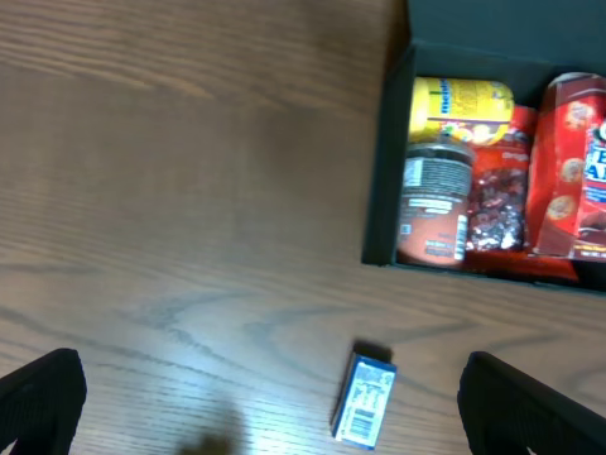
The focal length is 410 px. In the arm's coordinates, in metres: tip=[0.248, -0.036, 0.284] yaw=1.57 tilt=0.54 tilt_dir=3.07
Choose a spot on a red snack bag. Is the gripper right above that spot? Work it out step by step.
Red snack bag: at (586, 152)
Going straight down, the gripper lands at: (252, 289)
Offset right in the image ≈ 0.255 m
Offset up in the image ≈ 0.111 m
Image right, in the arm's axes = (cos(yaw), sin(yaw)) = (cos(1.57), sin(1.57)) = (0.001, 1.000)
Image up, in the arm's axes = (-sin(yaw), cos(yaw)) = (-1.000, 0.001)
Move = offset right * image right + offset up * image up = 0.255 * (0.001, 1.000) + 0.111 * (-1.000, 0.001) = (-0.111, 0.255) m
Target = tip + move = (0.248, -0.036) + (-0.111, 0.255) = (0.137, 0.219) m
Distance to move = sqrt((-0.111)^2 + 0.255^2) = 0.278 m
Lined up (within 0.02 m)? 0.278 >= 0.02, so no
